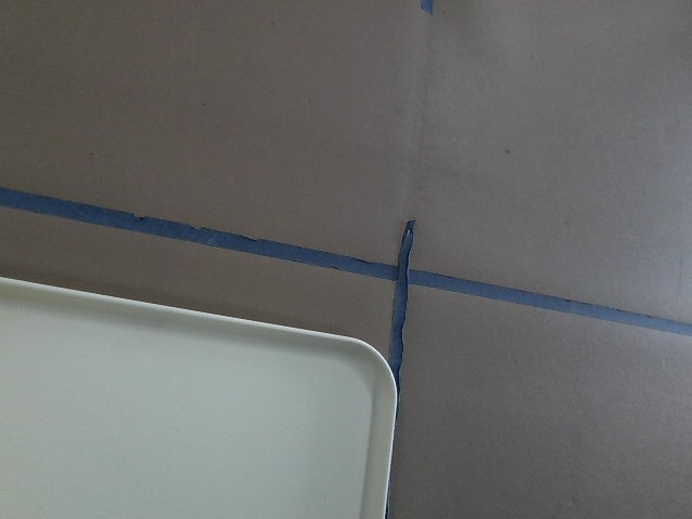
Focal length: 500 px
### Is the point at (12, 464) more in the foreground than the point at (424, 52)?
yes

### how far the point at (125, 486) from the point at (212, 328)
9.0 cm

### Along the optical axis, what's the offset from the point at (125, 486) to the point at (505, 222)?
11.5 cm

